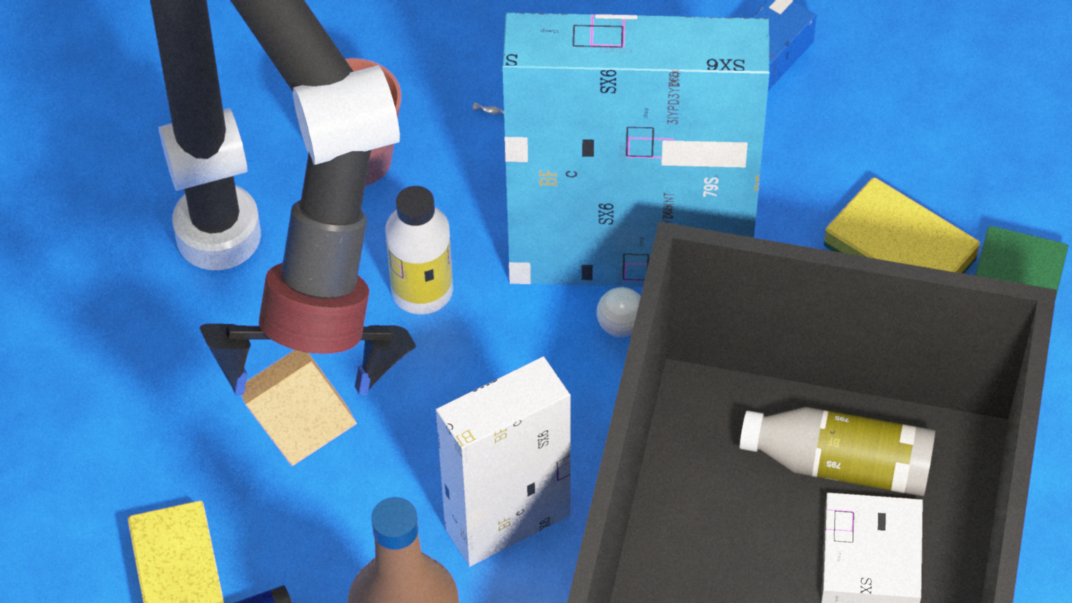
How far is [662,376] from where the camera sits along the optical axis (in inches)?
87.69

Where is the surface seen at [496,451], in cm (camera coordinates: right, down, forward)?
(-2.8, 10.8, 202.0)

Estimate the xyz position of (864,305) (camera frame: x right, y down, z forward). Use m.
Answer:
(0.249, 0.003, 2.116)

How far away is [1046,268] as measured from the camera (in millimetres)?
2244

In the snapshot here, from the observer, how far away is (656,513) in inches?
84.93

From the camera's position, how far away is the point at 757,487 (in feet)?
7.12

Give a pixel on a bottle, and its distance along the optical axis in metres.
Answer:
(419, 252), 2.196 metres

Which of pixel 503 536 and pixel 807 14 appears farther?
pixel 807 14

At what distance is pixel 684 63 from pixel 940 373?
13.02 inches

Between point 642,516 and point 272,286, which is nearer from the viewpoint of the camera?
point 272,286

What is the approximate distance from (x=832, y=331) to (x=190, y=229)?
0.53 m

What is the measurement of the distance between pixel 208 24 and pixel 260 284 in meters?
0.30

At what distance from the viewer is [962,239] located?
2273mm

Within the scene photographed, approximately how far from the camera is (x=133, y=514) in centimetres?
216.5

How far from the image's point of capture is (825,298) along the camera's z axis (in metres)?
2.12

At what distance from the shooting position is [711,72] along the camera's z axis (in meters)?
2.04

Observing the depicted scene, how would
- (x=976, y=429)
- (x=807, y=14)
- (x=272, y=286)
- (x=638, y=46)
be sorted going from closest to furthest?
(x=272, y=286) → (x=638, y=46) → (x=976, y=429) → (x=807, y=14)

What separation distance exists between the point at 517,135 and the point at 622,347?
0.739ft
